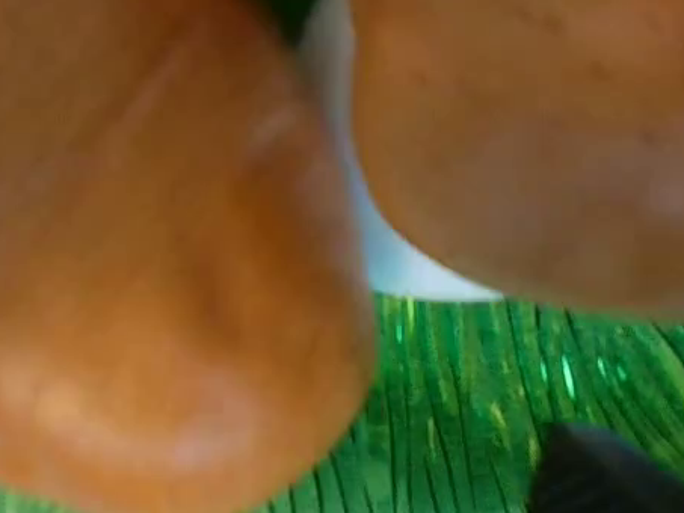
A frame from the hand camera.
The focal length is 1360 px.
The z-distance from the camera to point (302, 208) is 135 mm.
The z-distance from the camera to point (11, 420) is 129 mm.
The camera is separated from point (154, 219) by 127 mm.
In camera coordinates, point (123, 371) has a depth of 127 mm.
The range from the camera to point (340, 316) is 137 mm.
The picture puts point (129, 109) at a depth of 126 mm.
